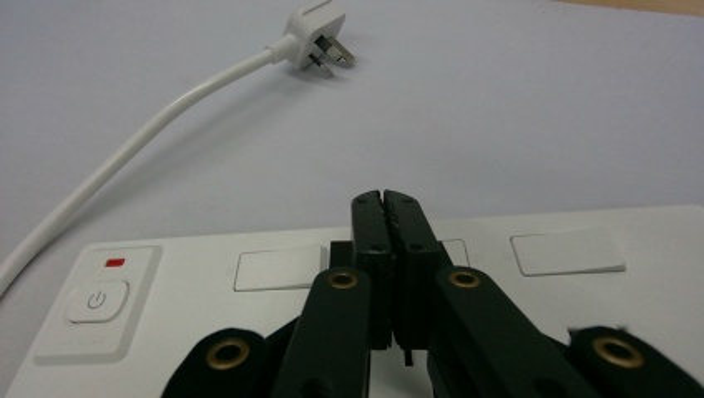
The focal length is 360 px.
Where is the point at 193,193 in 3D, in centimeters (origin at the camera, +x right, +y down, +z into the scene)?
(-7.5, -0.3, 17.2)

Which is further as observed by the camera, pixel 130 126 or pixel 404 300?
pixel 130 126

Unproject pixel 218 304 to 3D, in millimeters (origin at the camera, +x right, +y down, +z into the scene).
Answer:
(-40, 32, 110)

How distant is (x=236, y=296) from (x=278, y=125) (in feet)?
0.36

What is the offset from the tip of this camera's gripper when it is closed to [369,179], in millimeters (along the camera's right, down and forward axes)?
(0, -17, 53)

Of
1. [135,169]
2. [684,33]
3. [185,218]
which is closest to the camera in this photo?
[185,218]

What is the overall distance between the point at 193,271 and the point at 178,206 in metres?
0.06

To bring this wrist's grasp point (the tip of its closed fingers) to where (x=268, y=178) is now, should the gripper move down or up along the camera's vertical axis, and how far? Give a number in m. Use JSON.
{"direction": "up", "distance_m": 0.019}

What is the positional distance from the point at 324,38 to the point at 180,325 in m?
0.17

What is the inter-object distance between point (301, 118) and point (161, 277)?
0.11 m

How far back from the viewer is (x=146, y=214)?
0.547 ft

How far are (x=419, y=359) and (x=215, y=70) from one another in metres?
0.22

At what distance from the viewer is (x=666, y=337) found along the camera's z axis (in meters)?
0.09

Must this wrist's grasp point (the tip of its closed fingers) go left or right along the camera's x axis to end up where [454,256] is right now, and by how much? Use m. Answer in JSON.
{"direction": "right", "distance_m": 0.023}

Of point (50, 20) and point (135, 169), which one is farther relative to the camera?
point (50, 20)

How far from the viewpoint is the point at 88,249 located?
12.8cm

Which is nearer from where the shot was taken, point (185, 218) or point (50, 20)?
point (185, 218)

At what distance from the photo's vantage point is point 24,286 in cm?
15.0

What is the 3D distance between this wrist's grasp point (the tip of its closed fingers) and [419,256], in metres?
0.04

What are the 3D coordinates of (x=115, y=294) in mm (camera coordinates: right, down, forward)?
(-74, 30, 113)

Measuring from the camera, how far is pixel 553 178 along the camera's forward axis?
156mm

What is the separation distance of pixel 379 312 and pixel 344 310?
17 mm

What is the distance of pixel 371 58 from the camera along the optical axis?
8.90 inches

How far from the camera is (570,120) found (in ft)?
0.58

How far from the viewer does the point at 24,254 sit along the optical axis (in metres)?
0.15

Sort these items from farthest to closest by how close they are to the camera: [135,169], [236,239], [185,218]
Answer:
[135,169], [185,218], [236,239]

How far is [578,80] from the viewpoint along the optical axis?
19.4cm
